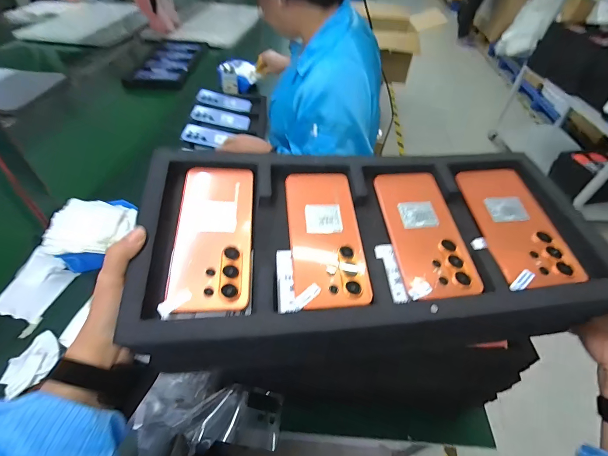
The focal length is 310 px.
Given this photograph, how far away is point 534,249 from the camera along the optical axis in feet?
1.095

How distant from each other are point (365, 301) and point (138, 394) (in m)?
0.263

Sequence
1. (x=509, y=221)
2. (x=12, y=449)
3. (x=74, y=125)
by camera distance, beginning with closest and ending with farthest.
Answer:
(x=12, y=449), (x=509, y=221), (x=74, y=125)

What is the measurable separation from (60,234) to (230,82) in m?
0.787

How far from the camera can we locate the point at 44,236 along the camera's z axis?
552 mm

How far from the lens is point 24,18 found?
1.623 metres

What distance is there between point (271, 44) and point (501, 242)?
1473 mm

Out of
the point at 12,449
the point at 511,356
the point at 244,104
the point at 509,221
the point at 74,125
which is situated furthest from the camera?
the point at 244,104

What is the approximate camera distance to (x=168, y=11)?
5.161 ft

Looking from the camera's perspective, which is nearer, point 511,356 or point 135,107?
point 511,356

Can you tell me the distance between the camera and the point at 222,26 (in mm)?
2066

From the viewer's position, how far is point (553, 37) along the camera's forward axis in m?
1.813

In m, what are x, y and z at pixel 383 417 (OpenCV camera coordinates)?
(0.160, 0.383, 0.632)

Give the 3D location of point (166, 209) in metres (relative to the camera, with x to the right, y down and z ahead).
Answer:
(-0.149, -0.020, 0.338)

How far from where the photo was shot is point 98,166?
84.6 cm

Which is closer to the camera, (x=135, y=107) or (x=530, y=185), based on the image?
(x=530, y=185)

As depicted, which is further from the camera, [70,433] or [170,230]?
[170,230]

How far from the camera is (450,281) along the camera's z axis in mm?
316

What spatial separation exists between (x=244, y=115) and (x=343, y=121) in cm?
50.0

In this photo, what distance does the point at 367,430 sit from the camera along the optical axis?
0.643m

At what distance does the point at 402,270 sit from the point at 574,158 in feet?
6.428

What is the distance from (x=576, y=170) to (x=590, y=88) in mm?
481

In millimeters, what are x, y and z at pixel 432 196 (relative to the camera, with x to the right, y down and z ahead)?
(159, -39, 387)
